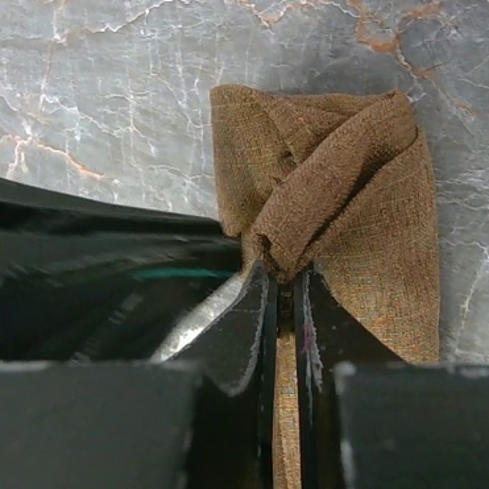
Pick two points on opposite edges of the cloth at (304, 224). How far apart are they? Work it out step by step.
Actual size ≈ 7.1 cm
Endpoints: (223, 224), (436, 224)
Size in pixels = 436 − 223 = 213 px
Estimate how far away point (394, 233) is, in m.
0.159
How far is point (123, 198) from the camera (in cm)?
26.6
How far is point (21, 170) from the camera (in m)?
0.314
